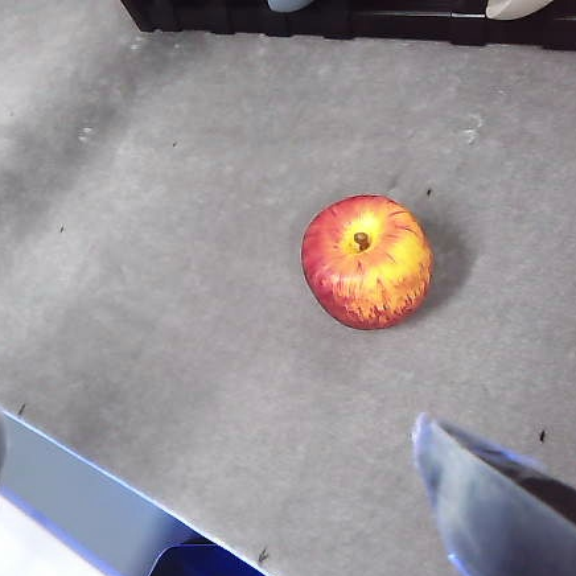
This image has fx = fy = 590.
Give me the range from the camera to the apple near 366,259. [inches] 12.4in
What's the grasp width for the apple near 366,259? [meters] 0.066m
